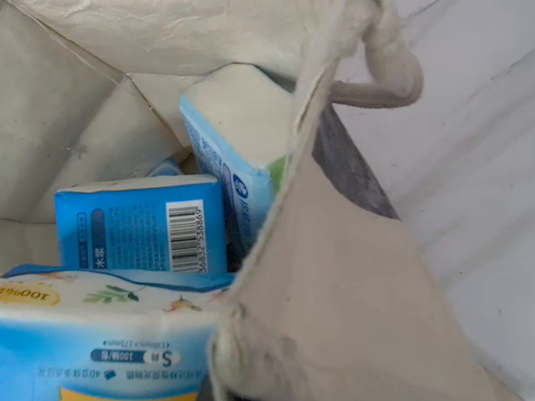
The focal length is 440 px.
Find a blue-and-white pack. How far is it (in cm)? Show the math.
Location: (139, 222)
Edge pixels: (56, 226), (224, 223)
Size in pixels = √((224 − 56)² + (226 − 223)²) = 168 px
Physical size ≈ 8.8 cm
Distance from the camera = focal length × physical size ÷ size in pixels = 440 × 8.8 ÷ 168 = 23.0 cm
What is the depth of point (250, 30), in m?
0.236
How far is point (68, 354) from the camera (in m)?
0.166
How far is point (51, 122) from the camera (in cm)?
27.3
